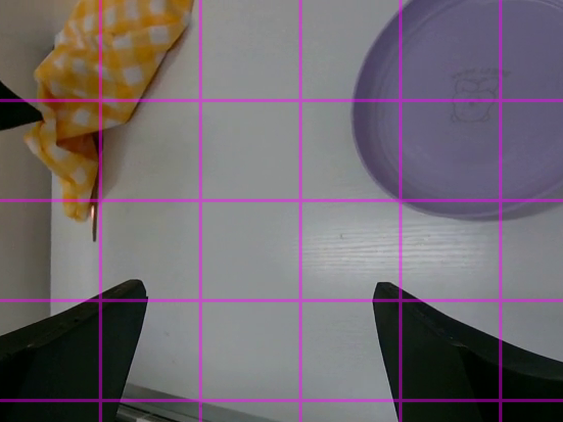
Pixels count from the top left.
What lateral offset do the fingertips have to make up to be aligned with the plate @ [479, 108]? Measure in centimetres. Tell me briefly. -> Estimate: 17.0 cm to the right.
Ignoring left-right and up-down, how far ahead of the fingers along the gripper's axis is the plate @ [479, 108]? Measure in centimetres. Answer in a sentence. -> The plate @ [479, 108] is 20.5 cm ahead.
